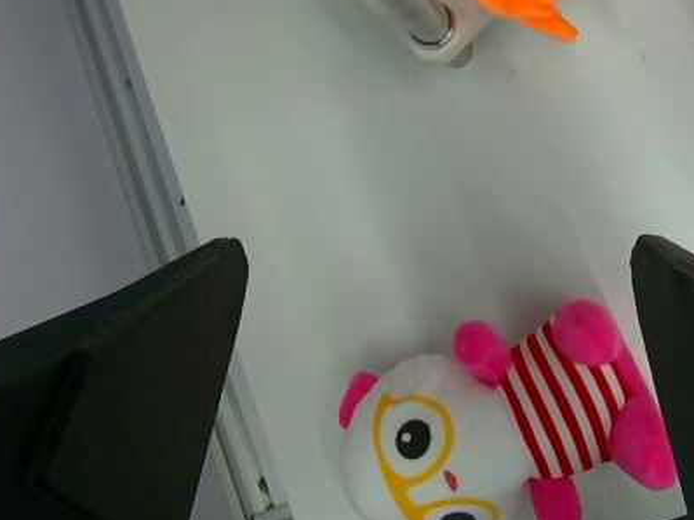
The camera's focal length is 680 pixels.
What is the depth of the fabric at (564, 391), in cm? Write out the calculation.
Physical size ≈ 7.9 cm
Opposite edges: (538, 330), (595, 463)
Size in pixels = sqrt((595 - 538)^2 + (463 - 330)^2) = 145 px
Depth = focal length * physical size / size in pixels = 680 * 7.9 / 145 = 37.0 cm
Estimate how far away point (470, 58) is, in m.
0.474
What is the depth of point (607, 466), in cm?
42.7
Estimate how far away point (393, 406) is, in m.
0.390
